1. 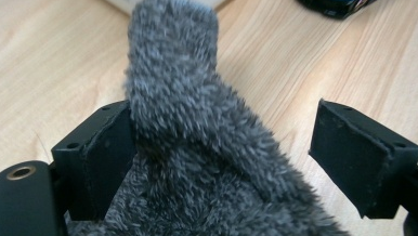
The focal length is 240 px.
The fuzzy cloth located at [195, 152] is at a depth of 94 mm.
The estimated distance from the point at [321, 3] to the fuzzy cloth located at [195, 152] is 184 mm.
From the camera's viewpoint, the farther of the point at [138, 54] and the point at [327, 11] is the point at [327, 11].
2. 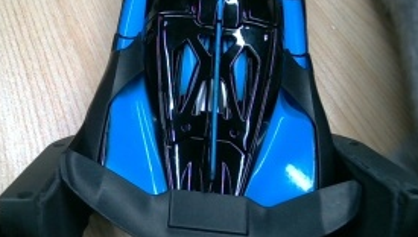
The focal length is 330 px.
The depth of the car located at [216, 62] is 83 mm.
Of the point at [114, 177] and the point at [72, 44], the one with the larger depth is the point at [72, 44].
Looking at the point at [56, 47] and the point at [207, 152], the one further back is the point at [56, 47].
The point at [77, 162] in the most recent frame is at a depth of 70 mm.
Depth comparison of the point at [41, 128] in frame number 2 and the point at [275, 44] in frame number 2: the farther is the point at [41, 128] in frame number 2.
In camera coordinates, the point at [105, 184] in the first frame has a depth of 76 mm.
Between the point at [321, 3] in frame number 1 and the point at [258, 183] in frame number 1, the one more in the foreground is the point at [258, 183] in frame number 1.
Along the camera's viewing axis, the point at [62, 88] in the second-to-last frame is 167 mm out.
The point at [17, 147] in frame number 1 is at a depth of 146 mm.
